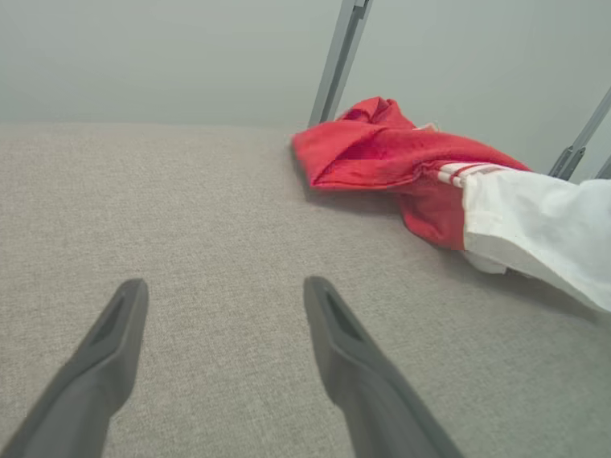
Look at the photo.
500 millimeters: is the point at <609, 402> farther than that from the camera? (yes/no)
no
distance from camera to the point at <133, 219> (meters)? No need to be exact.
0.24
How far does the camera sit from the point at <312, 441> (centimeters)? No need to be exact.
17
